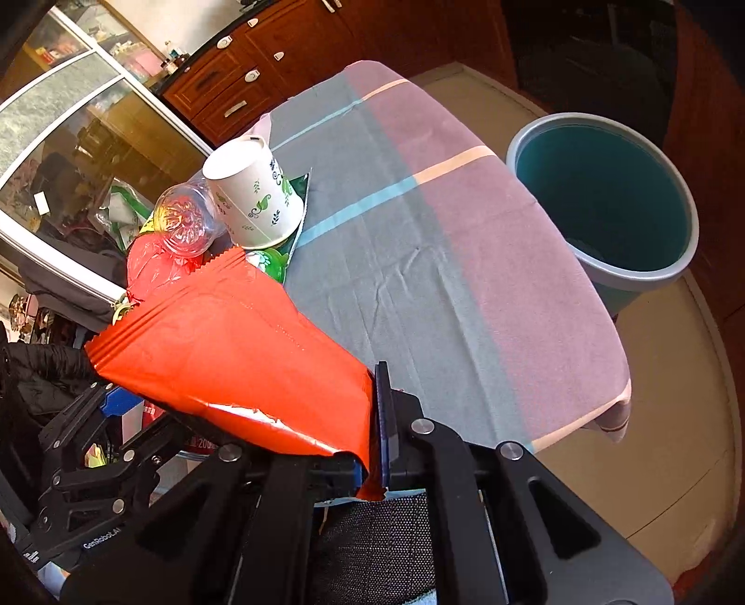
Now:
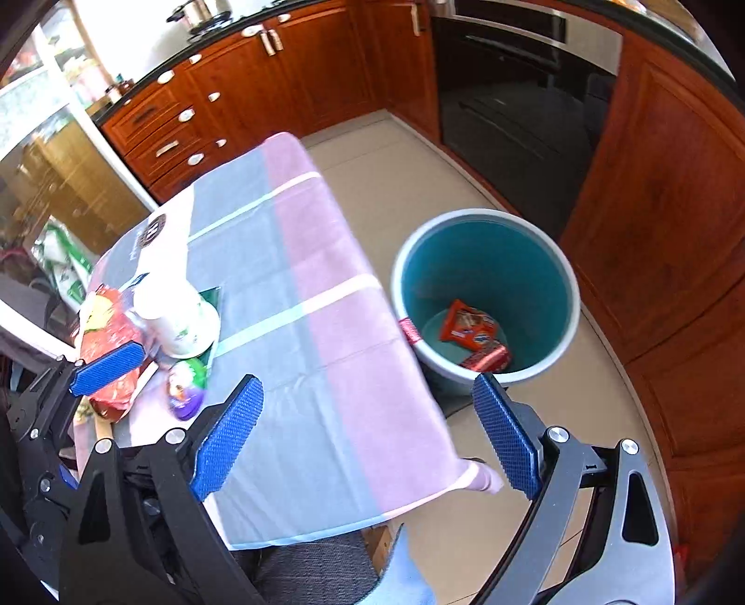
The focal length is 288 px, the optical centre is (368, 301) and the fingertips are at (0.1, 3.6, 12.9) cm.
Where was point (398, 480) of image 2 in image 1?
[556, 384]
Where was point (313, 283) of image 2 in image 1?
[424, 156]
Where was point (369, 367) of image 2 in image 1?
[507, 233]
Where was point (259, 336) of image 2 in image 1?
[358, 215]
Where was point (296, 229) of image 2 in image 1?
[396, 118]
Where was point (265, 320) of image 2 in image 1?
[365, 199]
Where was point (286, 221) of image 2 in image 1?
[383, 114]
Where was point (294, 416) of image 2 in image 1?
[407, 300]
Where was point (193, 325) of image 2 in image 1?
[275, 197]
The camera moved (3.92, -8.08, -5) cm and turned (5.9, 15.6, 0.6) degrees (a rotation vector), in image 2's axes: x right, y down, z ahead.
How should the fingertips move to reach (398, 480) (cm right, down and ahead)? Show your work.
In image 1: (556, 384)
Lens distortion: too large to triangulate
Estimated depth ≈ 19.1 cm
Right of the camera ≈ 2.3 cm
Down from the camera ≈ 13.9 cm
Offset = (right, down, depth) − fingertips = (2.3, 13.9, 19.1) − (0.1, 3.6, 12.9) = (2.2, 10.3, 6.2) cm
Would the fingertips close on that exact spot? no
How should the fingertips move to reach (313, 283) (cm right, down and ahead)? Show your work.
In image 1: (424, 156)
Lens distortion: too large to triangulate
Estimated depth ≈ 28.5 cm
Right of the camera ≈ -5.6 cm
Down from the camera ≈ -1.8 cm
Offset = (right, down, depth) − fingertips = (-5.6, -1.8, 28.5) − (0.1, 3.6, 12.9) = (-5.7, -5.4, 15.6) cm
Would the fingertips close on that exact spot? no
